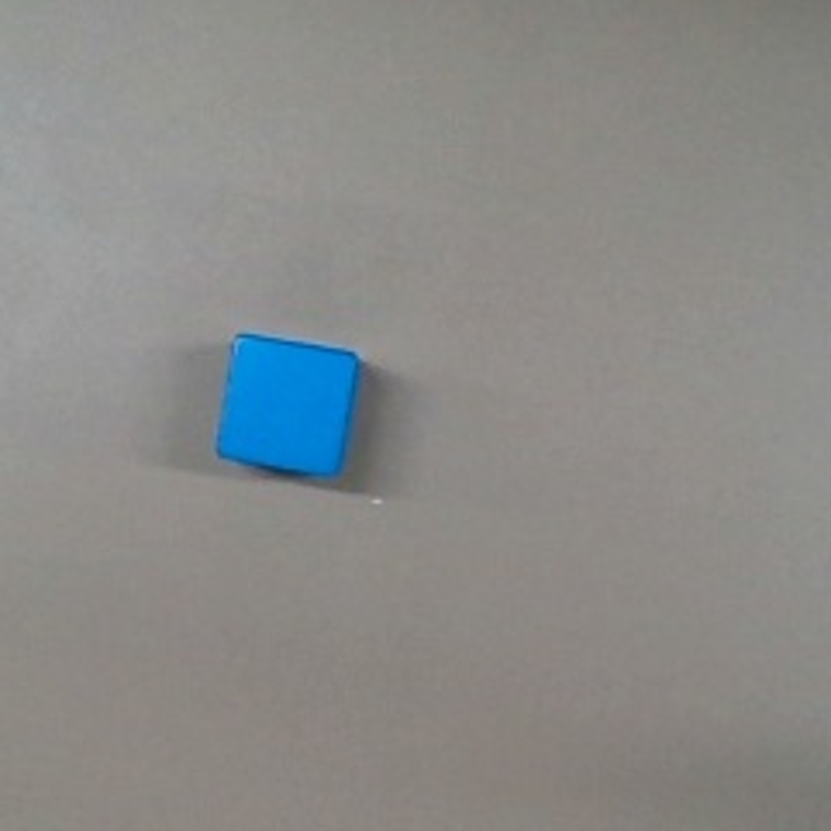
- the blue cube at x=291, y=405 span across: 5 cm
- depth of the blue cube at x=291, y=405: 54 cm
